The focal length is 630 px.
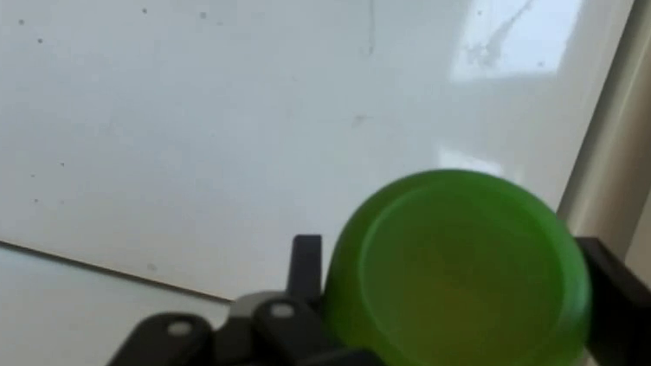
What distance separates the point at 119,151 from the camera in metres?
0.287

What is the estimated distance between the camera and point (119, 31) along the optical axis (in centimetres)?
27.9

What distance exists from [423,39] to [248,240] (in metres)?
0.125

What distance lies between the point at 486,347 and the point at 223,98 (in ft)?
0.627

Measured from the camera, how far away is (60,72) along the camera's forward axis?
278 mm

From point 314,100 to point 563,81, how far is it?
124 millimetres

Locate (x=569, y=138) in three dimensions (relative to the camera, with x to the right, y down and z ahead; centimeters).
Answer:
(12.2, -2.2, 31.9)

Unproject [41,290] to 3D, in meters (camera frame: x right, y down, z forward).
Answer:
(-0.131, 0.050, 0.291)

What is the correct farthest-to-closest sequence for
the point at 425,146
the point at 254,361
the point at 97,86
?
the point at 425,146 → the point at 97,86 → the point at 254,361

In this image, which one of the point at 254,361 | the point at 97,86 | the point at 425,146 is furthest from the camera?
the point at 425,146

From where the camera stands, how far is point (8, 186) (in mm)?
283

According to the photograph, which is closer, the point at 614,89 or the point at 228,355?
the point at 228,355

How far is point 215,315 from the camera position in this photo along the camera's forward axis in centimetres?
30.5

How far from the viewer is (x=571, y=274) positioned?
0.453ft

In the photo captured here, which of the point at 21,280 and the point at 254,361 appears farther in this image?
the point at 21,280

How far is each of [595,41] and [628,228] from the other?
9.4cm

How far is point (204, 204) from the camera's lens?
295 mm

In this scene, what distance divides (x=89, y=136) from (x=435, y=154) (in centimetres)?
16.0

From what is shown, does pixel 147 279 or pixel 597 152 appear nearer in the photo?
pixel 147 279

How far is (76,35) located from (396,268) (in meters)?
0.203

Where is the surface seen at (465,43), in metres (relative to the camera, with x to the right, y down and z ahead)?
(0.066, -0.066, 0.304)

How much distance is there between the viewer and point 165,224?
11.57 inches

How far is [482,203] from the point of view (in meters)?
0.145
